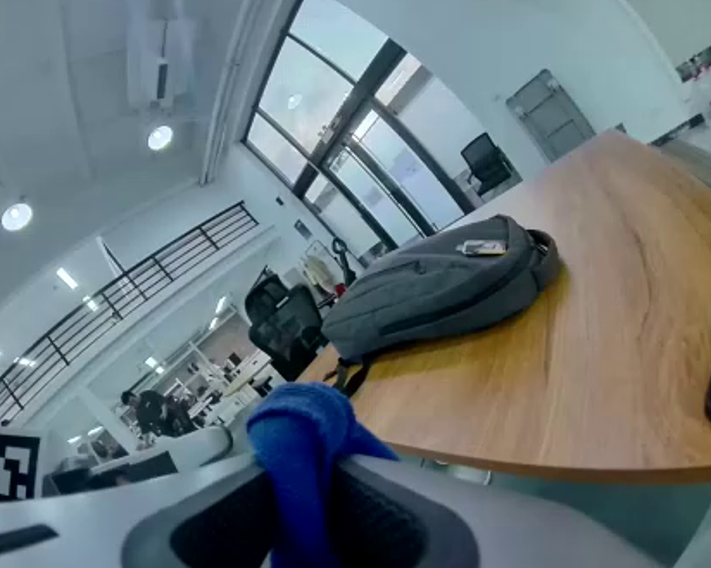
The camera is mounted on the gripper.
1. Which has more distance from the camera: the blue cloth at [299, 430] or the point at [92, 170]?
the point at [92, 170]
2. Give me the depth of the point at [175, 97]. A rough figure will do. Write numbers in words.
three hundred fifty-seven centimetres
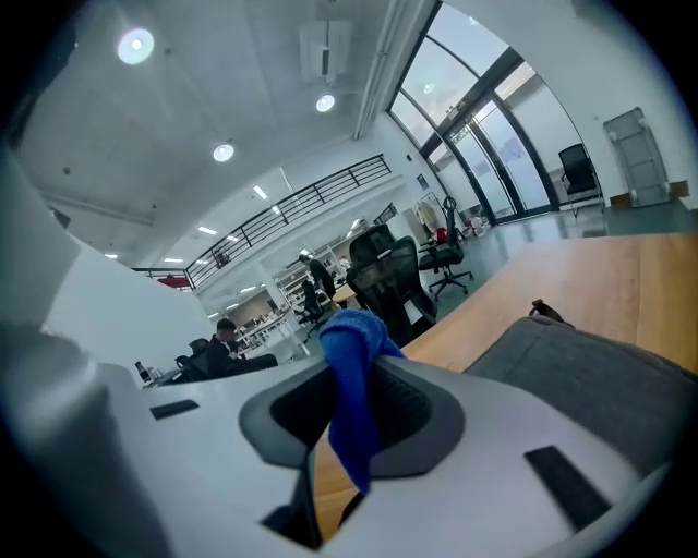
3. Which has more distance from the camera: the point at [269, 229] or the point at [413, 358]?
the point at [269, 229]
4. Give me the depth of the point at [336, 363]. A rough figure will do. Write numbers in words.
nine centimetres
